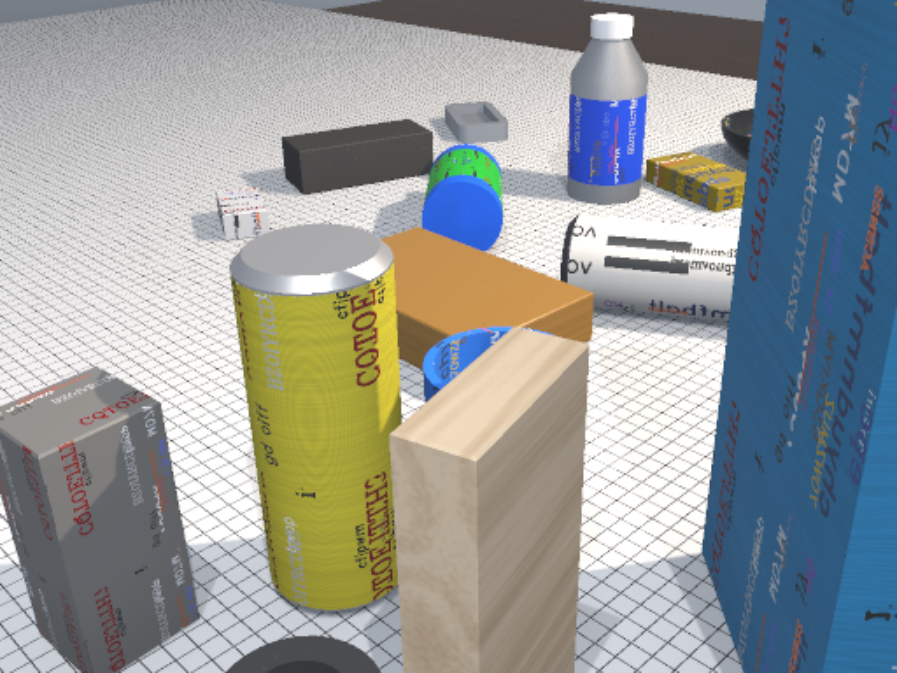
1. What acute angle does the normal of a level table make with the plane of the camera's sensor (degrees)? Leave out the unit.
27
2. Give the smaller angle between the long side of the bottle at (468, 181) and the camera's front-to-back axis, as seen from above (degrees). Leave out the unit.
3
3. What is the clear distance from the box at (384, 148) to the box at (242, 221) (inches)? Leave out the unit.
2
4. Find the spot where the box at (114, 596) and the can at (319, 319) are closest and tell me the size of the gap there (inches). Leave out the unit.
1
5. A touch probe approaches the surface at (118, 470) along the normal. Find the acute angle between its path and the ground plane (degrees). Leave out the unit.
0
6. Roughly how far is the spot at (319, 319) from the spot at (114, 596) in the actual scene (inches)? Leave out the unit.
5
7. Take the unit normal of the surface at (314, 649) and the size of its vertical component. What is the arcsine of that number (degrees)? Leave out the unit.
90
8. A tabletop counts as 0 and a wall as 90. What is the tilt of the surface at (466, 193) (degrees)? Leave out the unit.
89
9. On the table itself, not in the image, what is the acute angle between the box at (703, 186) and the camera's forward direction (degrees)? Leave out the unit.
26
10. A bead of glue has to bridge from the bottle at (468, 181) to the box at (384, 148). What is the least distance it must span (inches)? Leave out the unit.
2
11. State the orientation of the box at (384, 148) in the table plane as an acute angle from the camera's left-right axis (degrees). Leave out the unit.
25
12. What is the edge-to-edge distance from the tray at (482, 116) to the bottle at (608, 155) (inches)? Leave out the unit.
5
